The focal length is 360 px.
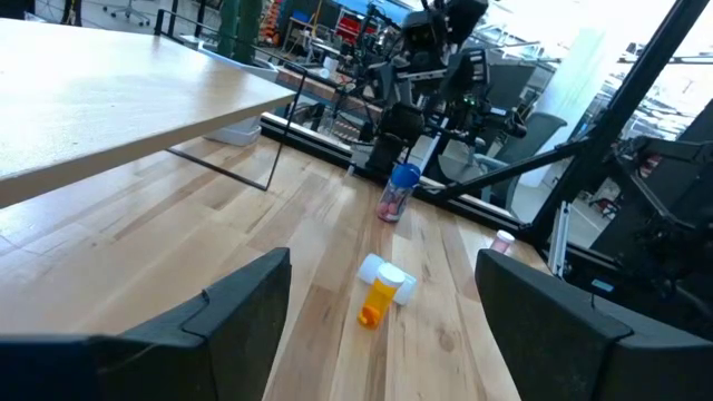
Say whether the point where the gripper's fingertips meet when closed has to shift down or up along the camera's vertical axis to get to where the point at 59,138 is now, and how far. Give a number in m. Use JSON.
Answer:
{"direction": "up", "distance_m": 0.048}

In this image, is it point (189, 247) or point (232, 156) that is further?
point (232, 156)

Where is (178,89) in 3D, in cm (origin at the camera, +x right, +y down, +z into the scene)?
(-14.1, -8.9, 28.0)

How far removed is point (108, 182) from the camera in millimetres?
398

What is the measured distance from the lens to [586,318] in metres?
0.065

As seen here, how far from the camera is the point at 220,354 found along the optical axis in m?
0.062

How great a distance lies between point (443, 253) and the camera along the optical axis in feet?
1.845

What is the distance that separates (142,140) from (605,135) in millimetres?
741

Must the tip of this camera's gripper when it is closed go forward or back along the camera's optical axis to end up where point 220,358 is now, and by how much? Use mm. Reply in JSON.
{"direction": "back", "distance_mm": 48}

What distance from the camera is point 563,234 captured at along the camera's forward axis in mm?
710

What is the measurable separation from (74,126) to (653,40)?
0.800m

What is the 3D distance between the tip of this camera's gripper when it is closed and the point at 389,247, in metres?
0.408

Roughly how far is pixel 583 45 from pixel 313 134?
3.829m

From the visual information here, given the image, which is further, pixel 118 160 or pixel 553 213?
pixel 553 213

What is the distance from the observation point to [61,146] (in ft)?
0.502

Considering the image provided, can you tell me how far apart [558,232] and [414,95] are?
393 mm

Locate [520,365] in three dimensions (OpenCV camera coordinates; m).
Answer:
(0.038, 0.038, 0.084)

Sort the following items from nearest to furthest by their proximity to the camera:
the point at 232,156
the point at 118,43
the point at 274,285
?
the point at 274,285
the point at 118,43
the point at 232,156

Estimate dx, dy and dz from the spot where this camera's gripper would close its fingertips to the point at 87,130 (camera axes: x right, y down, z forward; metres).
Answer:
(-0.142, -0.055, 0.064)

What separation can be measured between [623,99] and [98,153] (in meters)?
0.767

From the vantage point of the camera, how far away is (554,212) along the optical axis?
73.0cm

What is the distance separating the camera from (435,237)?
603 mm

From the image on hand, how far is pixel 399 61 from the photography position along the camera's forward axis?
62.3 centimetres

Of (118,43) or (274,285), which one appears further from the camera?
(118,43)

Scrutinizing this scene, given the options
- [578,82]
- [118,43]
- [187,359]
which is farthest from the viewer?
[578,82]

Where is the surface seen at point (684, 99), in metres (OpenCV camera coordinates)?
(3.022, -0.968, 3.317)

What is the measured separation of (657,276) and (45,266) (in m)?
1.002
